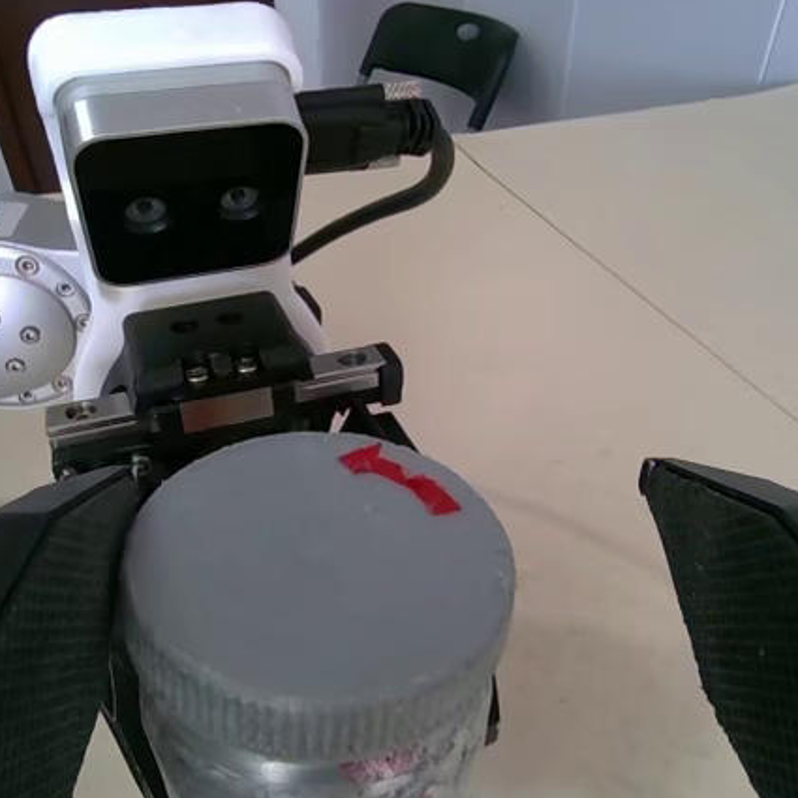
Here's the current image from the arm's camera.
[request] Exceeds 7.1 cm in width: the grey lid?
[reply] nope
[request] Depth of the grey lid from the viewer? (in centimeters)
[reply] 8.0
